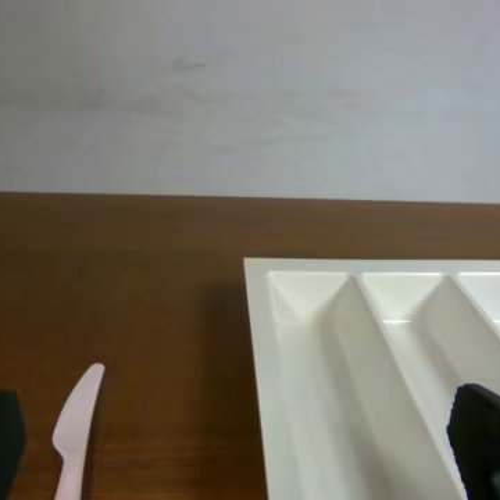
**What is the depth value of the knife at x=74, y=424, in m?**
0.283

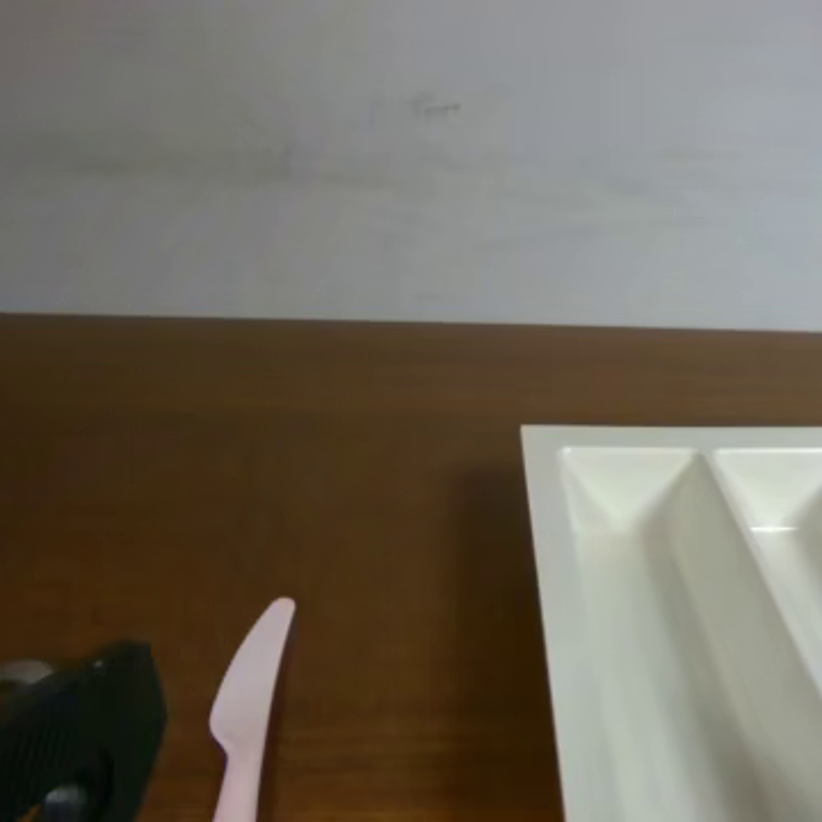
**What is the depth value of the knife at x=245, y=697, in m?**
0.284

